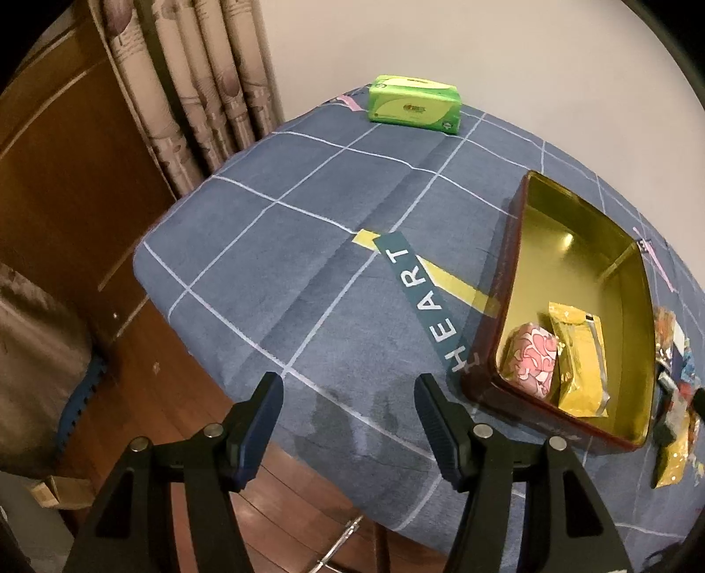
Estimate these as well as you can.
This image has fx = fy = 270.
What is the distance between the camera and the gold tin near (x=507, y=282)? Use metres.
Roughly 0.155 m.
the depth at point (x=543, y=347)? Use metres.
Roughly 0.151 m.
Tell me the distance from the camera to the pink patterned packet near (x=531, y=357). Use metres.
Roughly 0.149 m.
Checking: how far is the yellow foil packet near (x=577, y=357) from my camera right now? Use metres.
Roughly 0.150 m.
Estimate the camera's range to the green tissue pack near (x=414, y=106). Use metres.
Roughly 0.298 m.
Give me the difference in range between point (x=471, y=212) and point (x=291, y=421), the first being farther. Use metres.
Roughly 0.080 m.
